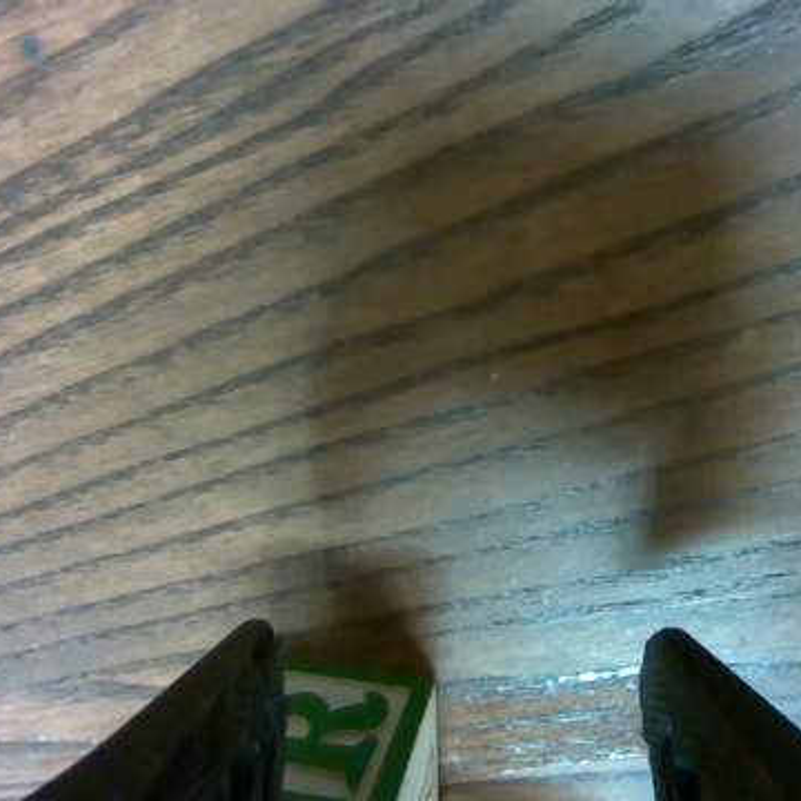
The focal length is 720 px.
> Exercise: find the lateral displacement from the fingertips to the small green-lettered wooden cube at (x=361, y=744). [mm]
Left: 17 millimeters
